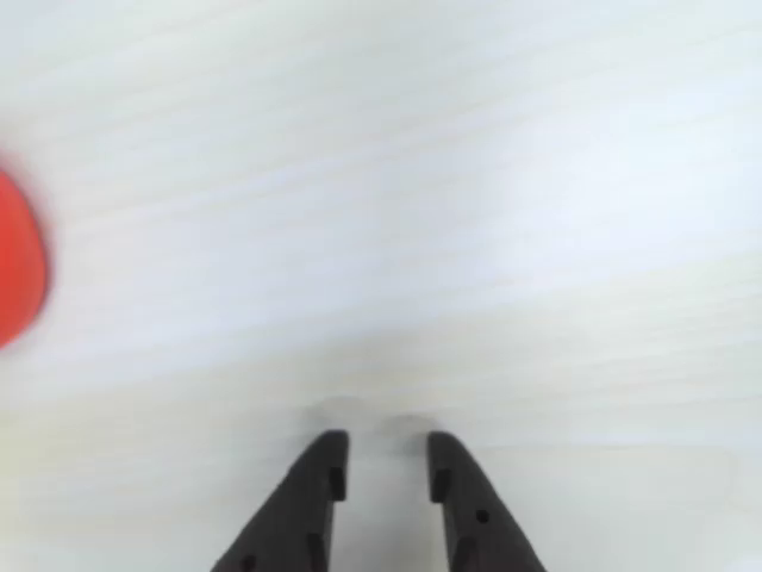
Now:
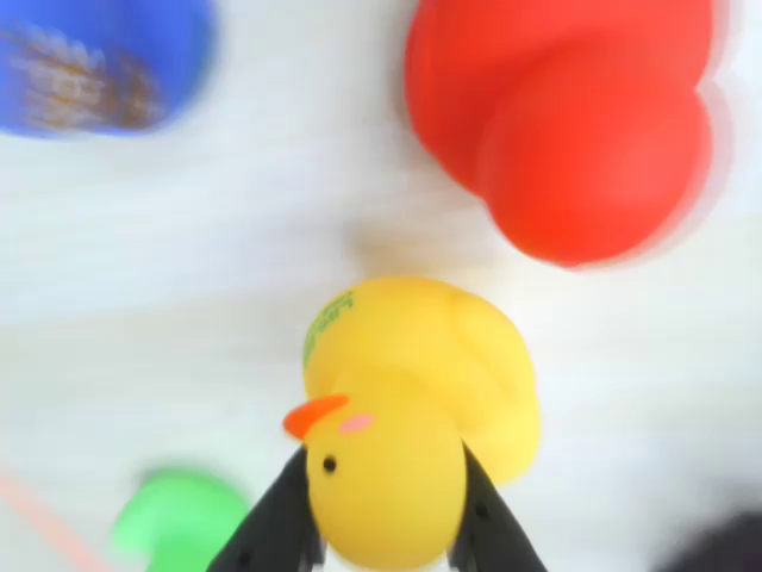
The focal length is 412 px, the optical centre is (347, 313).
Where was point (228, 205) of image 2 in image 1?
out of view
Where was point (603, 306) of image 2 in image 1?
[215, 443]
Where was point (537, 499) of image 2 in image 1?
out of view
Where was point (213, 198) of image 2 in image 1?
out of view
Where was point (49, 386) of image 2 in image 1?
out of view
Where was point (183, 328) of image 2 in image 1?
out of view
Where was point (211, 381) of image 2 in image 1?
out of view
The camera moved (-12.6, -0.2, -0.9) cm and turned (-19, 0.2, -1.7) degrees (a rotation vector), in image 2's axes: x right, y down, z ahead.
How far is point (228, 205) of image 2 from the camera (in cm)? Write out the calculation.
In image 1: out of view, so can't triangulate
Estimated depth ~ 14.9 cm
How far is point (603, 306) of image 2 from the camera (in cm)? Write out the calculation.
In image 1: (215, 443)
Lens distortion: small
With the camera's turn undone = (215, 443) rotated by (19, -0.2, 1.7) degrees = (218, 299)
Shift in x = 218 - 603 = -385 px
Pixels from centre = 218 - 347 = -129 px
Depth = (focal length * move right - pixels from centre * move ahead) / shift = (412 * (-12.6) - (-129) * (-0.9)) / (-385) = (-5191.2 - 116.1) / (-385) = -5307.3 / (-385) = 13.8 cm
